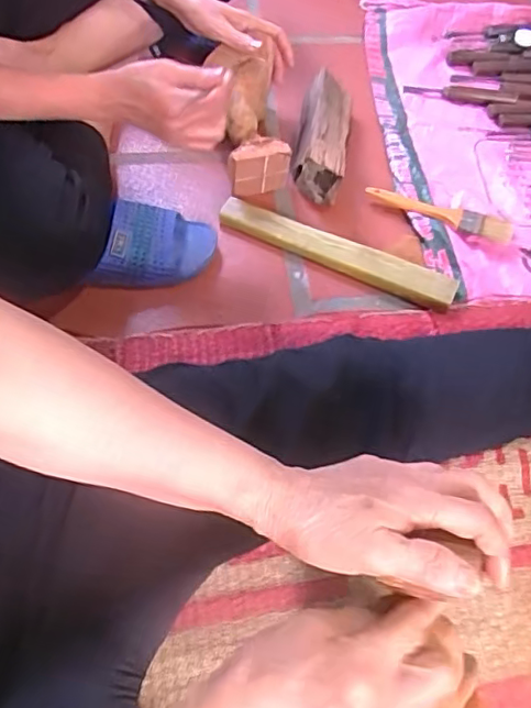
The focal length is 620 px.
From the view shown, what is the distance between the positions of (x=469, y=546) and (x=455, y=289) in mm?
355

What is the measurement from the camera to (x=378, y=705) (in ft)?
1.03

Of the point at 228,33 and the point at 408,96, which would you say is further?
the point at 408,96

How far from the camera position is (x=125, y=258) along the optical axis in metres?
0.64

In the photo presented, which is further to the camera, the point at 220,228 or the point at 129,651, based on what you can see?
the point at 220,228

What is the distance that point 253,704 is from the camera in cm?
32.3

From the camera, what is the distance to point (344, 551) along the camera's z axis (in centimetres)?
33.5

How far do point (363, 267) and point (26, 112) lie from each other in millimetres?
381

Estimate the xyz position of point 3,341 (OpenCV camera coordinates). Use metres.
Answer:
(-0.141, -0.008, 0.350)

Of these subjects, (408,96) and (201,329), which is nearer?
(201,329)

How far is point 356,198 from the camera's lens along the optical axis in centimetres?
73.6

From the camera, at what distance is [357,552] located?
33.3 cm

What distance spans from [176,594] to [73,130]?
469mm

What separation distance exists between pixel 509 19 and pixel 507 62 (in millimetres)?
102

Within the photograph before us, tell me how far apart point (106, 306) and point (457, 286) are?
0.38m

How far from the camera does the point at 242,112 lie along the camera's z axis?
706mm

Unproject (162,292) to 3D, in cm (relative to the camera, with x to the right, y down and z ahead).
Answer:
(-11.0, -6.8, 67.6)

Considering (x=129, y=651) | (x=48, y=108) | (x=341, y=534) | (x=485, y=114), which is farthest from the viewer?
(x=485, y=114)

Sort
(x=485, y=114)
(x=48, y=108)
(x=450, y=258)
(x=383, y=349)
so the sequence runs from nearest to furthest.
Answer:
(x=383, y=349) → (x=48, y=108) → (x=450, y=258) → (x=485, y=114)

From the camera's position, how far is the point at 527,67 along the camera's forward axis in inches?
34.10

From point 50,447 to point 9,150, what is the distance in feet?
1.20

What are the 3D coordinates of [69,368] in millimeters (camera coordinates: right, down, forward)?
(-109, 7, 360)

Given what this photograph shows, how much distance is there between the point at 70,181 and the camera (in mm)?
583
